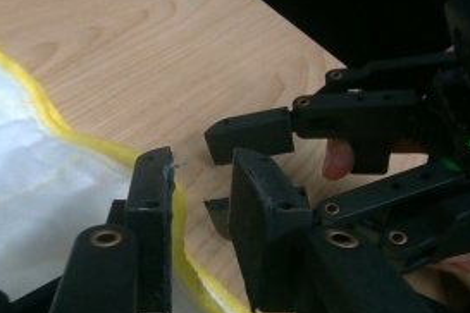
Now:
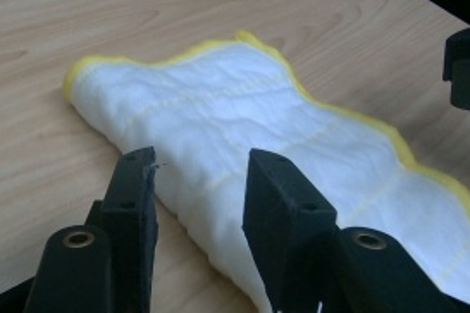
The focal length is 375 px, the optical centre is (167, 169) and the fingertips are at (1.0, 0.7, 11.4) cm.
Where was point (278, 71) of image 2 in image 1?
[12, 95]
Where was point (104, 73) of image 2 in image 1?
out of view
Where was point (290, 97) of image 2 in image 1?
[17, 133]
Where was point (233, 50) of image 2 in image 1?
out of view
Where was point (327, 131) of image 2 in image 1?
[56, 178]
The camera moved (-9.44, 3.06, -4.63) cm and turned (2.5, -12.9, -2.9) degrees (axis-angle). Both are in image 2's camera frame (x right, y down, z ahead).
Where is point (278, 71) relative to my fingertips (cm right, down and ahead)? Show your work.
Match in image 1: (12, 95)
Lens distortion: small
Without the rotation = (12, 95) rotated by (-2.5, 12.9, 2.9) degrees = (108, 111)
Disparity in x = 108 - 278 = -170 px
Pixels from centre = 108 - 167 = -59 px
Depth = (focal length · move right - pixels from centre · move ahead) / disparity = (375 · (-9.44) - (-59) · (-4.63)) / (-170) = (-3540 - 273.17) / (-170) = -3813.17 / (-170) = 22.4 cm
Right of the camera = (x - centre x) · depth / focal length = (278 - 167) · 22.4 / 375 = 6.6 cm
Down from the camera = (y - centre y) · depth / focal length = (71 - 169) · 22.4 / 375 = -5.9 cm
From the fingertips = (right, down, depth) - fingertips = (6.6, -5.9, 22.4) - (1.0, 0.7, 11.4) = (5.6, -6.6, 11.0) cm
Is that point where the fingertips would close? no
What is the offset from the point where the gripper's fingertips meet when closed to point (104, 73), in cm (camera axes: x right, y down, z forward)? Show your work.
Match in image 1: out of view, so can't triangulate
Depth by eye ≈ 17.0 cm
Right of the camera = (x - centre x) · depth / focal length = (104 - 167) · 17.0 / 375 = -2.9 cm
Down from the camera = (y - centre y) · depth / focal length = (73 - 169) · 17.0 / 375 = -4.4 cm
From the fingertips = (right, down, depth) - fingertips = (-2.9, -4.4, 17.0) - (1.0, 0.7, 11.4) = (-3.9, -5.1, 5.6) cm
Is that point where the fingertips would close? no
